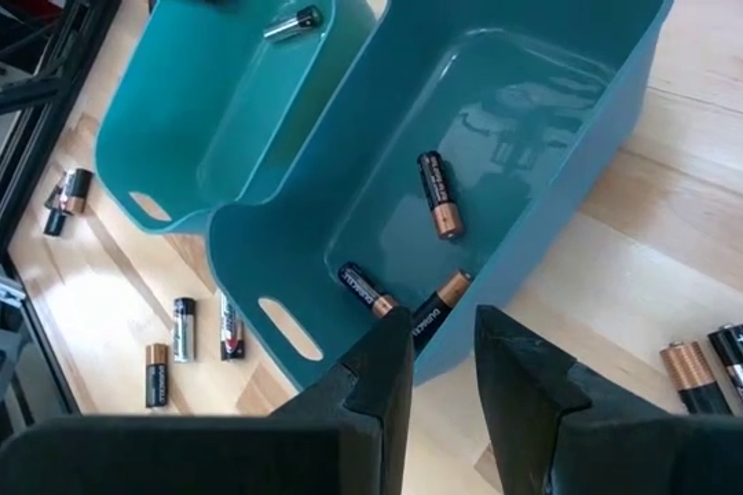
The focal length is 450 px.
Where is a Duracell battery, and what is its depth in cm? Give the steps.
Position in the image: (702, 398)
Opposite edges: (677, 389), (712, 373)
Span in pixels = √((712 - 677)² + (389 - 373)²) = 38 px
Physical span ≈ 1.4 cm
Distance from the camera = focal length × physical span / span in pixels = 450 × 1.4 / 38 = 16.6 cm
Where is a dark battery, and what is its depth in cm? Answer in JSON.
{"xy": [429, 315], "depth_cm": 22.4}
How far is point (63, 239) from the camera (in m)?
0.496
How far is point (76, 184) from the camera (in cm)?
48.2
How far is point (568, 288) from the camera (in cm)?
20.8
